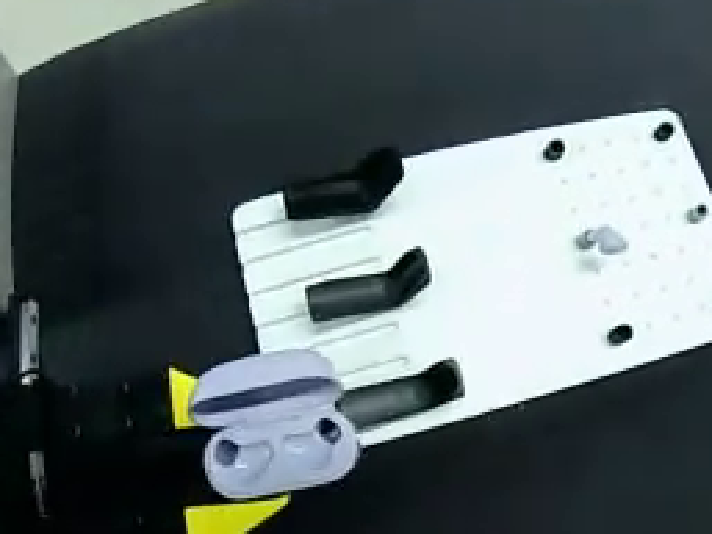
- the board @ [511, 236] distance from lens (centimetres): 33.5
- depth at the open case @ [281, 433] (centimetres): 17.6
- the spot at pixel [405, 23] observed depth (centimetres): 39.6
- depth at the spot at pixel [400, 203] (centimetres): 34.7
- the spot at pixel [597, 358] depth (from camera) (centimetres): 30.9
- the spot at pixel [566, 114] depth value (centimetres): 36.2
